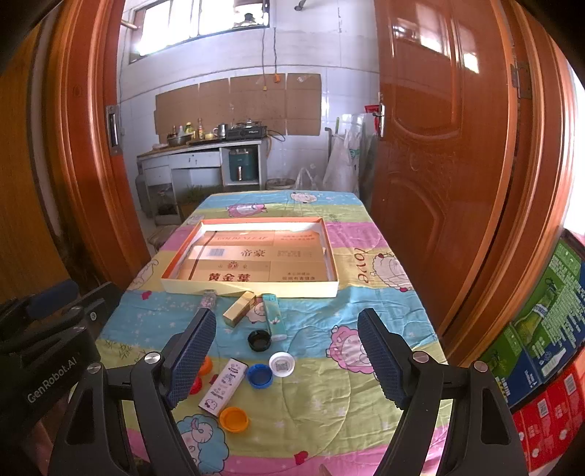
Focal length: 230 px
How far is the colourful cartoon cloth seen at (311, 395) from where the picture was taken? Use centimetres. Round it. Number only.
22
In terms of distance to the camera, which is greater: the teal lighter seen at (273, 316) or the kitchen counter seen at (197, 147)?
kitchen counter
depth check: the white lighter seen at (223, 386) beyond the gold box seen at (240, 308)?
No.
Estimate the distance that separates the gold box seen at (240, 308) and the teal lighter seen at (273, 316). Use centimetres. Round it. Number only.
5
If I'm looking through this camera, how far away is the shallow white tray seen at (182, 287)? Use centimetres. Round it. Number only.
35
What's the distance to the spot at pixel (259, 126) from the camera position? Use centimetres. Round it. Number only.
159
